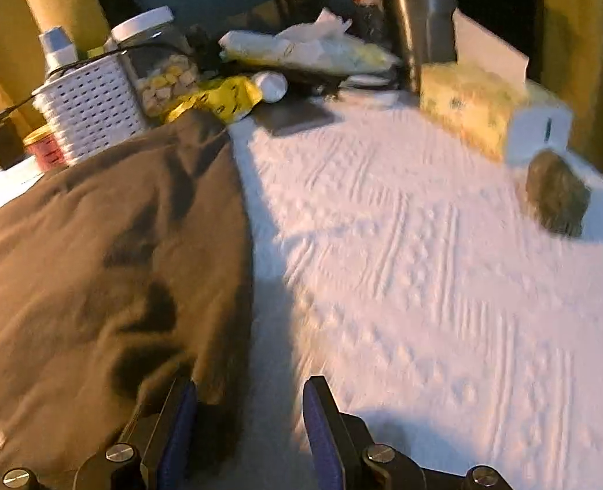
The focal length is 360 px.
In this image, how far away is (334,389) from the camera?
0.128 m

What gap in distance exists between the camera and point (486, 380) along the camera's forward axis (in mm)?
122

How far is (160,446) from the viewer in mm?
72

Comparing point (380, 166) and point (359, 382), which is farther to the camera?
point (380, 166)

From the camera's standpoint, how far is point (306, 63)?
12.90 inches

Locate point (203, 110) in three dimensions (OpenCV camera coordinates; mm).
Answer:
(-90, -132, 319)

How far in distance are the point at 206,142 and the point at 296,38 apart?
14.1cm

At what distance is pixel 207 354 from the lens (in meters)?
0.137

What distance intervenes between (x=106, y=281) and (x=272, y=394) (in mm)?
113

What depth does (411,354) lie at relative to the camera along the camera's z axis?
13.7 cm

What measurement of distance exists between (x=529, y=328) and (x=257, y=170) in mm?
207

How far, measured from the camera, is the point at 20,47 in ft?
1.004

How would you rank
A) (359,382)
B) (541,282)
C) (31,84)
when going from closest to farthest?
(359,382), (541,282), (31,84)

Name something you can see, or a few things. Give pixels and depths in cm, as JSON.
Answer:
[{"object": "tissue box", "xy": [485, 110], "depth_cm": 23.0}, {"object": "white perforated basket", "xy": [92, 107], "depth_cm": 29.7}]

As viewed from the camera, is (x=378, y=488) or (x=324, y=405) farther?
(x=324, y=405)

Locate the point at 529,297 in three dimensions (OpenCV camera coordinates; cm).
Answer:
(11.4, 2.1, 14.9)

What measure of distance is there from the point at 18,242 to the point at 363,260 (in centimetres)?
26.6

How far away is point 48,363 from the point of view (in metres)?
0.139
